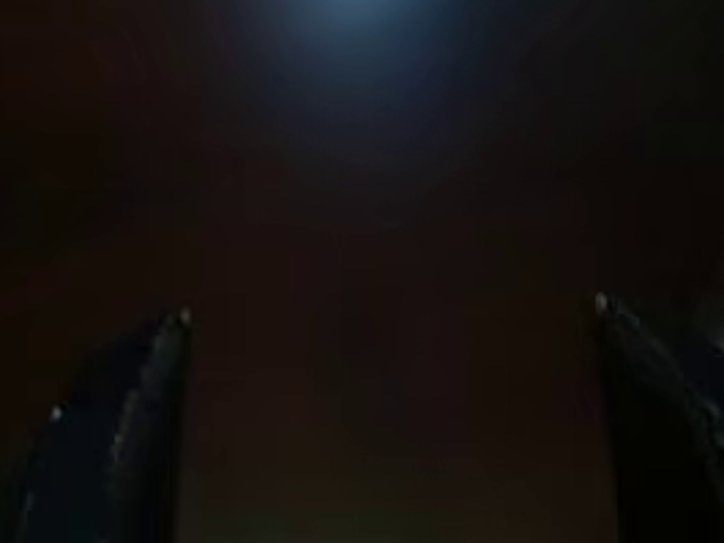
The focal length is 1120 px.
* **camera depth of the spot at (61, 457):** 8 centimetres
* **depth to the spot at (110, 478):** 8 centimetres
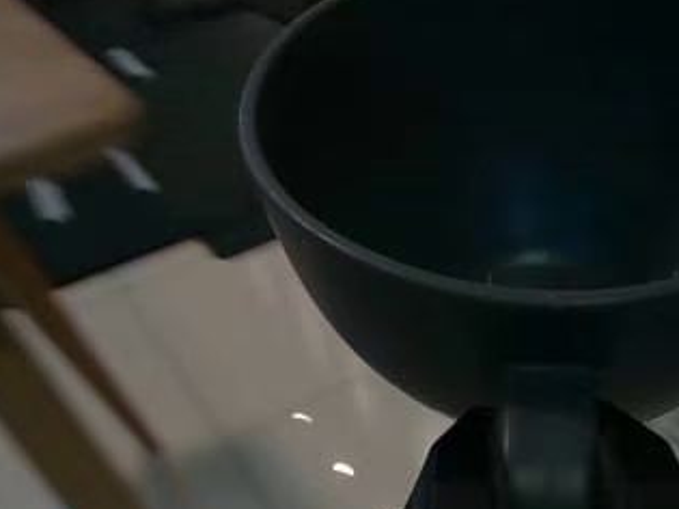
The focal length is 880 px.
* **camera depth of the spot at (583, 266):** 17 centimetres
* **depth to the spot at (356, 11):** 15 centimetres
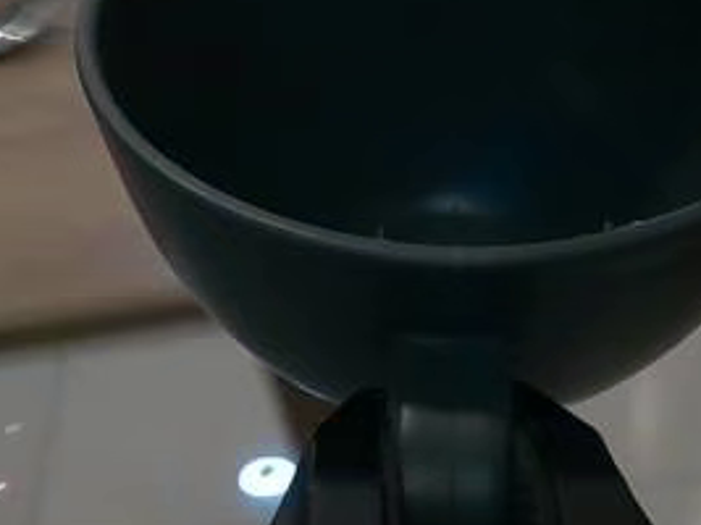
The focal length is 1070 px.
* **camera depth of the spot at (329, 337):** 11 centimetres
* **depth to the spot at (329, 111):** 17 centimetres
